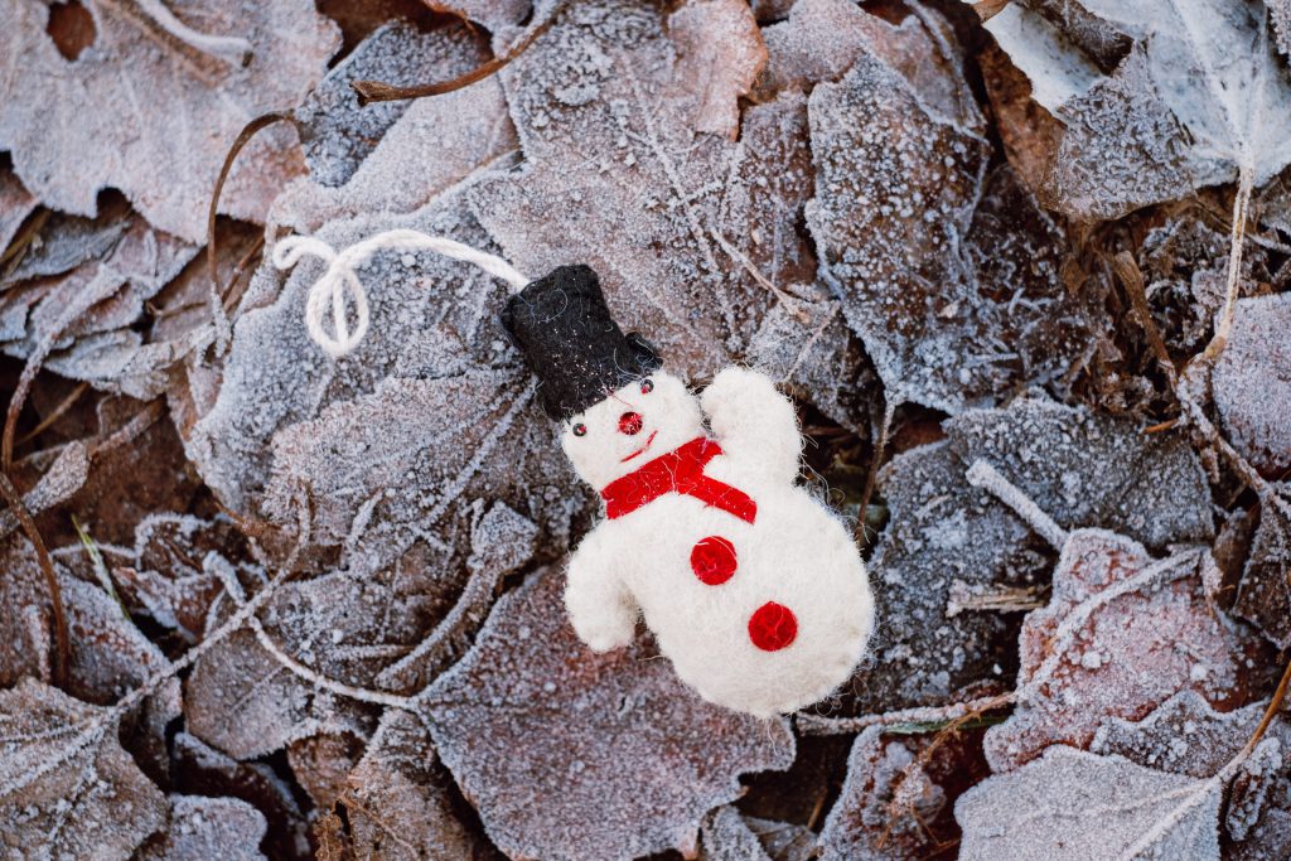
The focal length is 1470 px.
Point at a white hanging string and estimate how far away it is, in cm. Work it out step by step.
Pixel: (354, 286)
Edges: (310, 291), (501, 259)
Apparent span = √((501 - 310)² + (291 - 259)²) = 194 px
Real span ≈ 4.2 cm
Distance = focal length × real span / apparent span = 1470 × 4.2 / 194 = 31.8 cm
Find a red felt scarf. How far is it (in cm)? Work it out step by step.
Pixel: (677, 482)
Edges: (605, 485), (752, 497)
Apparent span = √((752 - 605)² + (497 - 485)²) = 147 px
Real span ≈ 3.0 cm
Distance = focal length × real span / apparent span = 1470 × 3.0 / 147 = 30.0 cm
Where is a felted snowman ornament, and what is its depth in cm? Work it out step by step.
Pixel: (667, 494)
Edges: (405, 231), (849, 676)
Apparent span = √((849 - 405)² + (676 - 231)²) = 629 px
Real span ≈ 12.9 cm
Distance = focal length × real span / apparent span = 1470 × 12.9 / 629 = 30.1 cm
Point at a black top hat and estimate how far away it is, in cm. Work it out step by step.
Pixel: (574, 340)
Edges: (531, 283), (610, 391)
Apparent span = √((610 - 531)² + (391 - 283)²) = 134 px
Real span ≈ 2.8 cm
Distance = focal length × real span / apparent span = 1470 × 2.8 / 134 = 30.7 cm
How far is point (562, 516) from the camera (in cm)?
33.6
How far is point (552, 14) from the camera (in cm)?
33.9
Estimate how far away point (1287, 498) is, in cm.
32.5
